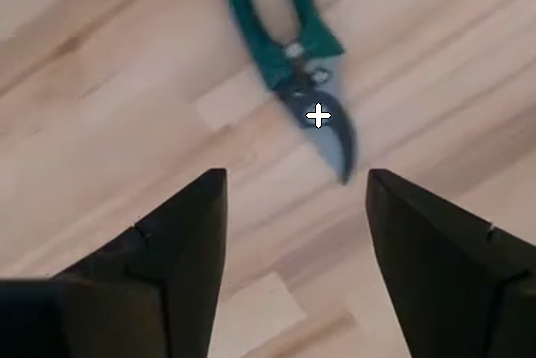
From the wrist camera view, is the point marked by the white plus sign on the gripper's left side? No
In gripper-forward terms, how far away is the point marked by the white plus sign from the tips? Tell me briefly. 15.8 centimetres ahead.
